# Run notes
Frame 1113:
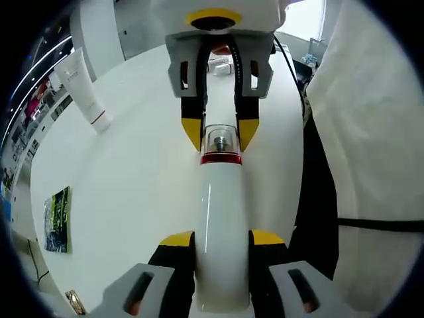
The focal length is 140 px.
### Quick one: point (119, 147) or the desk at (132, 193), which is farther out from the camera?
Point (119, 147)

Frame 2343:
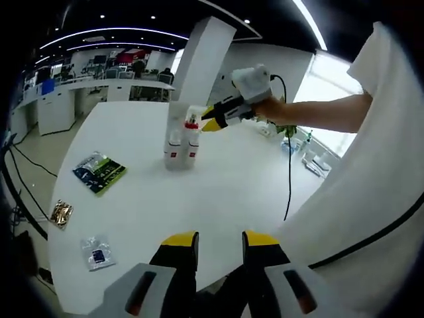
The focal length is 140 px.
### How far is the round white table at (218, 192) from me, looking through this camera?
15.1 inches

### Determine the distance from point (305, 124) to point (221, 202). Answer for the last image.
11.0 inches

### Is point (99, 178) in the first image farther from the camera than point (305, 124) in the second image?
No

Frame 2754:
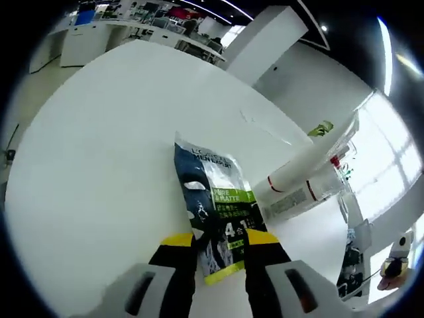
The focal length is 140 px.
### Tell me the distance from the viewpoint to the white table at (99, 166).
4.0 inches

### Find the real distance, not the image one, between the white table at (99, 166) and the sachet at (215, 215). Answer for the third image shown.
5.2 inches

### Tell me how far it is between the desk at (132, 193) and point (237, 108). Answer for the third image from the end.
5.8 inches

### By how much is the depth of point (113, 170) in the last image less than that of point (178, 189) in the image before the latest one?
9.2 inches

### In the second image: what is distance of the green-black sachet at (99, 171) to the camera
10.7 inches

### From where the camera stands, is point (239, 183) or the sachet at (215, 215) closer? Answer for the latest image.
The sachet at (215, 215)

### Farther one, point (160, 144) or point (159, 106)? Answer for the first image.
Point (159, 106)

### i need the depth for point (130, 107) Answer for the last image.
6.3 inches

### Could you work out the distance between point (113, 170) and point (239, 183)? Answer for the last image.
6.2 inches

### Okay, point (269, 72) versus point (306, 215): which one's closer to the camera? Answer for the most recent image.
Point (306, 215)

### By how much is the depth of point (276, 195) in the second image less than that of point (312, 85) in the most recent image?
58.6 inches

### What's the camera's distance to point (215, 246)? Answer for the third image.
4.7 inches

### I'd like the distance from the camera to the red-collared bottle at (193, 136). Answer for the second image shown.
14.9 inches

